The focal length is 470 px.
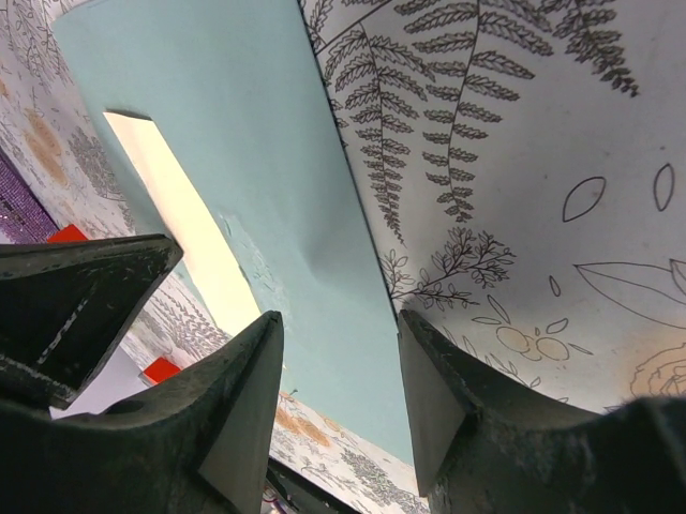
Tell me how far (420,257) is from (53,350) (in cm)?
16.6

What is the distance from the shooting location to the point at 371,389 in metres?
0.200

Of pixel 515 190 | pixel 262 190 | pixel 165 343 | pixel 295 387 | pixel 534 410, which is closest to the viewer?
pixel 534 410

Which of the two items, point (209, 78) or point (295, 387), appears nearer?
point (209, 78)

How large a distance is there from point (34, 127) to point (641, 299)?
321 millimetres

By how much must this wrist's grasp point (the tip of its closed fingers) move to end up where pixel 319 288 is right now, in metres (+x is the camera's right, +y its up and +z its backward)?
(-0.008, 0.008, -0.024)

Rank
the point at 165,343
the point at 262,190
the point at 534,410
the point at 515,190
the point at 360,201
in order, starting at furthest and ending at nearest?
1. the point at 165,343
2. the point at 262,190
3. the point at 360,201
4. the point at 515,190
5. the point at 534,410

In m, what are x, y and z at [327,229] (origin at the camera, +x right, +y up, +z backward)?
(-0.005, 0.009, -0.147)

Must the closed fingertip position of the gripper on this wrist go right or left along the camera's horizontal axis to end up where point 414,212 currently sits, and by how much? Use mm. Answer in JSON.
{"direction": "right", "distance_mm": 19}

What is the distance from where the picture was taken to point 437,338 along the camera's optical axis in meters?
0.112

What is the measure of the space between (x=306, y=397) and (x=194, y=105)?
17.7 centimetres

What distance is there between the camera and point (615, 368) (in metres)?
0.108

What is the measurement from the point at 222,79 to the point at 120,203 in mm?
162

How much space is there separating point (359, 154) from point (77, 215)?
1.011 feet

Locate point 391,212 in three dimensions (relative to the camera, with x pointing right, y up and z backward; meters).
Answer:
(0.013, 0.012, -0.123)

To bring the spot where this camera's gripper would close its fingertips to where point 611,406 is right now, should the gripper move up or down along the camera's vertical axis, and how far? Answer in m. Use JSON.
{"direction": "down", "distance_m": 0.018}

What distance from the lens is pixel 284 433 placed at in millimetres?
364

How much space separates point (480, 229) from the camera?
0.107 m

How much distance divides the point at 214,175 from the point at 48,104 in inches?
5.21

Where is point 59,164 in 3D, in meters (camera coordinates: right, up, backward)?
(-0.180, 0.059, -0.293)

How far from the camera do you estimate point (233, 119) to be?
14.2 centimetres

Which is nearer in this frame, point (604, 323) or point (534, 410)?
point (534, 410)

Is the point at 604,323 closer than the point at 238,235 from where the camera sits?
Yes

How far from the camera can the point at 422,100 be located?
9.6 cm

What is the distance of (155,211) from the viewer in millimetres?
234

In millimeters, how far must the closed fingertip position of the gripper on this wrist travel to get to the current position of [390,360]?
36

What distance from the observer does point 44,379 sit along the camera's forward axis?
0.190 metres
